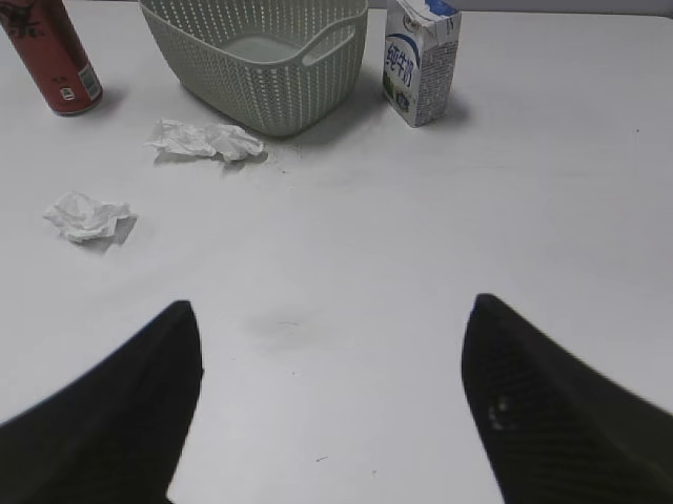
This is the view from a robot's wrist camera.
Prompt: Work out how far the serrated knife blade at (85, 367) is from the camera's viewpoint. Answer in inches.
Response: This photo doesn't show any serrated knife blade.

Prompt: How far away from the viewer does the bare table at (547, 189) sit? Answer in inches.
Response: It's about 17.0 inches away.

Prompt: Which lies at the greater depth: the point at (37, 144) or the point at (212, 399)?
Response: Looks like the point at (37, 144).

